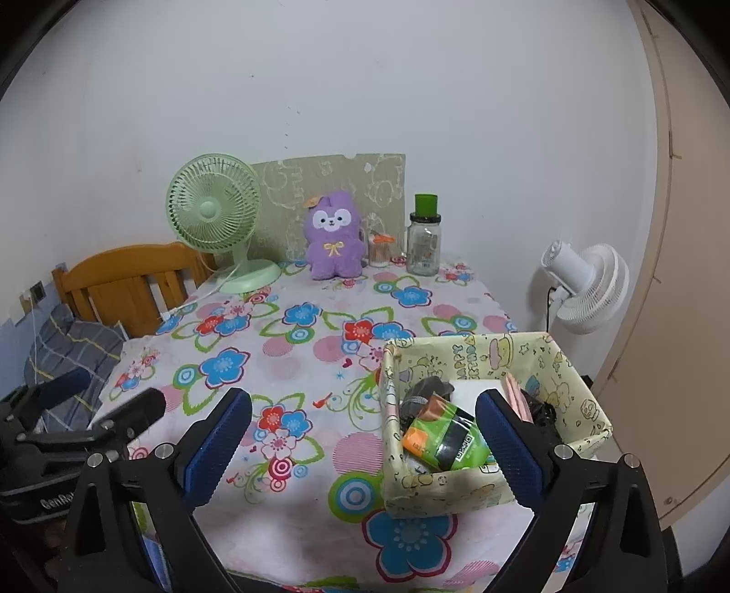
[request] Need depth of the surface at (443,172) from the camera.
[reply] 64.9 centimeters
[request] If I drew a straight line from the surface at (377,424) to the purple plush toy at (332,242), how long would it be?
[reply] 43.1 centimeters
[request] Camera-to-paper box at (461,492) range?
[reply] 14.8 centimeters
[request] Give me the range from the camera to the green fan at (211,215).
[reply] 46.8 centimeters
